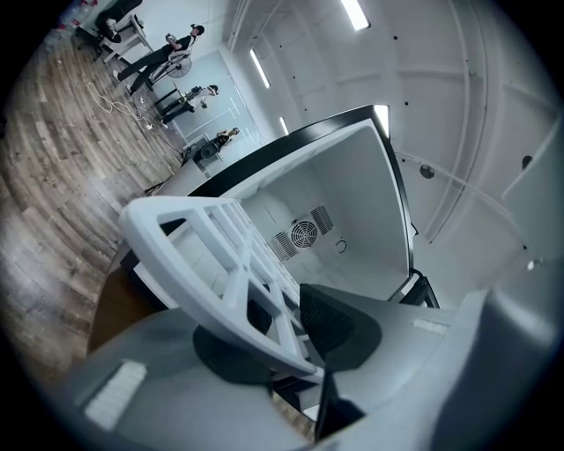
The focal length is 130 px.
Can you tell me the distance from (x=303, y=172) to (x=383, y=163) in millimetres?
206

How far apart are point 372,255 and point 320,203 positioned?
0.226 metres

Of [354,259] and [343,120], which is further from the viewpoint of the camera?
[354,259]

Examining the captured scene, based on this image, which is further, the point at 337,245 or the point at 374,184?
the point at 337,245

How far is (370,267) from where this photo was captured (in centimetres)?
34.5

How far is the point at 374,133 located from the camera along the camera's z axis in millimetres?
160

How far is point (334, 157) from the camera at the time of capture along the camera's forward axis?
0.861 ft

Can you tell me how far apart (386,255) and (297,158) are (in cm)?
33.6

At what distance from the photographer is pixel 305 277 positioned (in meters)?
0.424

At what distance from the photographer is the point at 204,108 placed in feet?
8.651

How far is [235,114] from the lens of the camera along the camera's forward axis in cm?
300.9

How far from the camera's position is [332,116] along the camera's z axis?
0.460 feet

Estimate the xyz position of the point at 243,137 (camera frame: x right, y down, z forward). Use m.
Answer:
(-1.163, -2.450, 3.384)

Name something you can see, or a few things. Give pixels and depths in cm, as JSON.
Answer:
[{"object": "round fan grille", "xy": [305, 234], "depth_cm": 39.1}]

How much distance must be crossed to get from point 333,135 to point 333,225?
0.989ft

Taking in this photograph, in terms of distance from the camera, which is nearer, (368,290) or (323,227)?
(368,290)

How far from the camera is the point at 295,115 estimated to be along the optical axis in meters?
3.329

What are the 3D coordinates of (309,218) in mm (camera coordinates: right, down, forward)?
(76, -13, 383)
